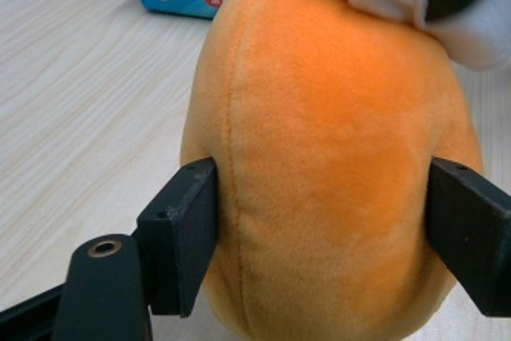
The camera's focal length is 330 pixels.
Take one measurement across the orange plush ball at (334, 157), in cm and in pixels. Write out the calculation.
Physical span ≈ 8.9 cm
Edge pixels: (182, 157), (479, 157)
Span in the image = 479 − 182 = 297 px
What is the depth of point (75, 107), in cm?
22.4
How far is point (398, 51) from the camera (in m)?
0.094
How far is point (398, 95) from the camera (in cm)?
8.8
